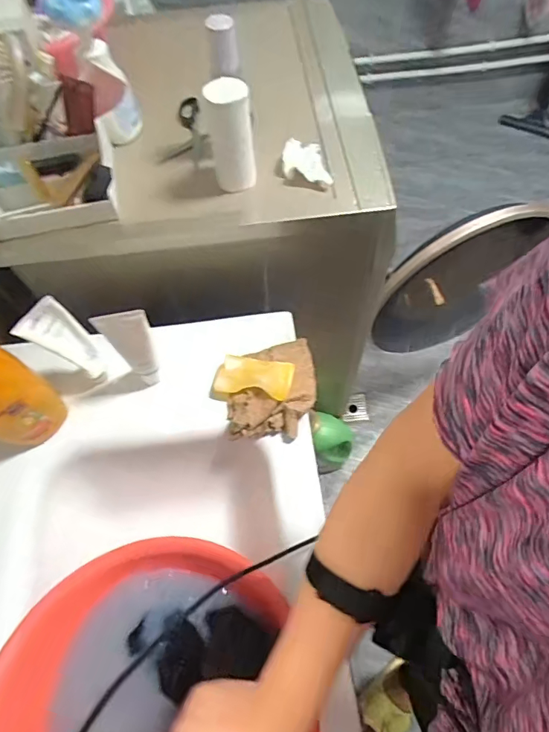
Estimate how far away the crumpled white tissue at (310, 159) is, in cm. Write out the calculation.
Edge pixels: (281, 167), (333, 179)
True span: about 7.4 cm
Span in the image = sqrt((333 - 281)^2 + (179 - 167)^2) = 53 px
Focal length: about 450 px
Depth = focal length * true span / span in the image = 450 * 7.4 / 53 = 62.8 cm
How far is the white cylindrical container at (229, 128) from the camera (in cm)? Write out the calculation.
Edge pixels: (223, 77), (237, 192)
True span: about 15.0 cm
Span in the image = sqrt((237 - 223)^2 + (192 - 77)^2) = 116 px
Depth = focal length * true span / span in the image = 450 * 15.0 / 116 = 58.2 cm
